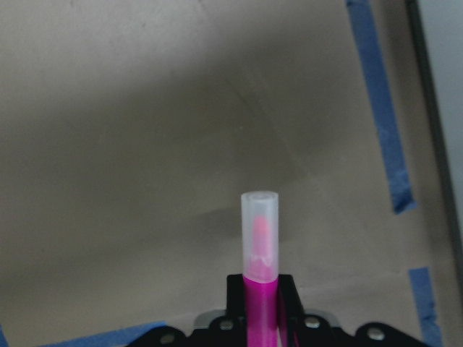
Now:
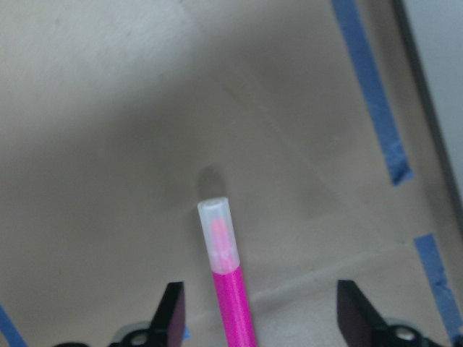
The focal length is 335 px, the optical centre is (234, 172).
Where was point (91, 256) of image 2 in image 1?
[107, 191]
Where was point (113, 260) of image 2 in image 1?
[131, 203]
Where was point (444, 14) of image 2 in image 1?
out of view
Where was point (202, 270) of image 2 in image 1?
[228, 242]
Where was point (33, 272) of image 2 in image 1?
[36, 191]
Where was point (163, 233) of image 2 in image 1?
[196, 188]
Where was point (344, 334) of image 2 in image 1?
on the gripper
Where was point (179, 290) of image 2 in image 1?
on the gripper
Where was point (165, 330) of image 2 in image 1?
on the gripper
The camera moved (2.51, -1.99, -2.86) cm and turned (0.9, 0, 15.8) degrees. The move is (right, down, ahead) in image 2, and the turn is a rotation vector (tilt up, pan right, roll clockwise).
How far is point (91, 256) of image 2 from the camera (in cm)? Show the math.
Match in image 1: (107, 191)
Lens distortion: small
With the camera's turn undone = (107, 191) rotated by (-0.9, 0, -15.8) degrees = (117, 230)
Disparity in x = 117 - 91 = 26 px
Pixels from centre = 117 - 234 = -117 px
Depth = (focal length * move right - pixels from centre * move ahead) / disparity = (335 * 2.51 - (-117) * (-2.86)) / 26 = (840.85 - 334.62) / 26 = 506.23 / 26 = 19.5 cm
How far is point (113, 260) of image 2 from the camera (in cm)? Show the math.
Match in image 1: (131, 203)
Lens distortion: small
With the camera's turn undone = (131, 203) rotated by (-0.9, 0, -15.8) degrees = (144, 235)
Disparity in x = 144 - 113 = 31 px
Pixels from centre = 144 - 234 = -90 px
Depth = (focal length * move right - pixels from centre * move ahead) / disparity = (335 * 2.51 - (-90) * (-2.86)) / 31 = (840.85 - 257.4) / 31 = 583.45 / 31 = 18.8 cm
